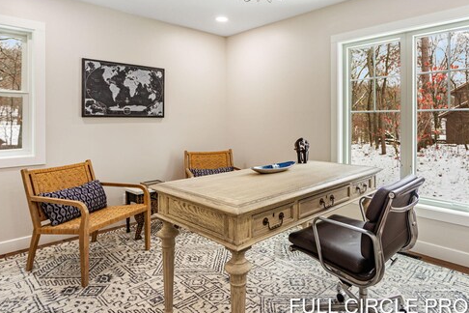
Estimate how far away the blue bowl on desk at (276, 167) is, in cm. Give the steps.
Edge pixels: (252, 170), (295, 163)
Physical size ~ 32.7 cm
Apparent size = sqrt((295 - 252)**2 + (170 - 163)**2) = 44 px
Focal length ~ 310 px
Depth = focal length * physical size / apparent size = 310 * 32.7 / 44 = 230.4 cm
